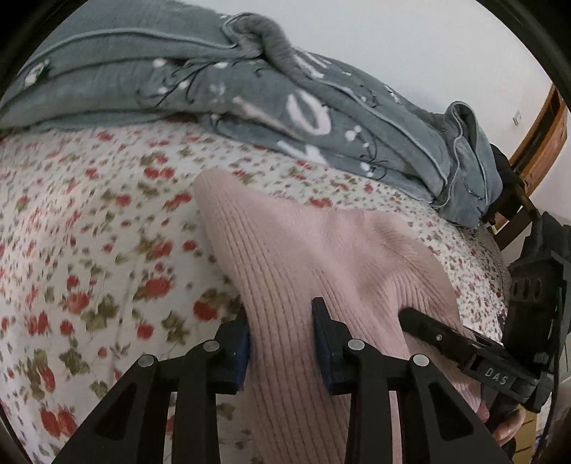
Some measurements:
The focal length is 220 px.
Question: Which is more close to camera, pixel (x=150, y=165) or pixel (x=292, y=277)? Use a full sentence.
Answer: Of pixel (x=150, y=165) and pixel (x=292, y=277), the lower depth value goes to pixel (x=292, y=277).

Question: How far away does pixel (x=267, y=219) sit from the point where this was shot? Give it in cm. A rough figure will do. Use a full sentence.
Answer: In camera coordinates, pixel (x=267, y=219) has a depth of 15 centimeters.

Question: In this image, is pixel (x=327, y=110) over 15 centimeters away from the camera?
Answer: yes

Question: how far away is pixel (x=398, y=157) from the camera in this shot
Give it in cm. A rough figure will do. Use a full sentence.
Answer: In this image, the depth of pixel (x=398, y=157) is roughly 41 centimeters.

Question: For this photo, is pixel (x=162, y=315) or pixel (x=181, y=364) closer to the camera? Use a full sentence.
Answer: From the camera's viewpoint, the closer of pixel (x=162, y=315) and pixel (x=181, y=364) is pixel (x=181, y=364).

Question: Determine the distance from pixel (x=327, y=110) to pixel (x=398, y=157). Give it in cm. A rough figure will do. Use a full sentence.
Answer: The real-world distance between pixel (x=327, y=110) and pixel (x=398, y=157) is approximately 20 centimeters.

